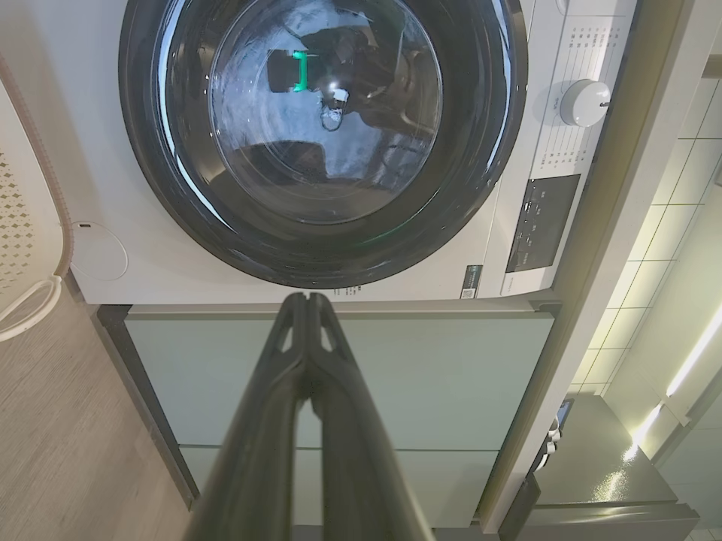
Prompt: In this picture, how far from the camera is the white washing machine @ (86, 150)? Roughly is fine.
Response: 19 in

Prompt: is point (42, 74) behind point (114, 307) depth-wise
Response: nope

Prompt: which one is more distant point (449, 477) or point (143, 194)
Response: point (449, 477)

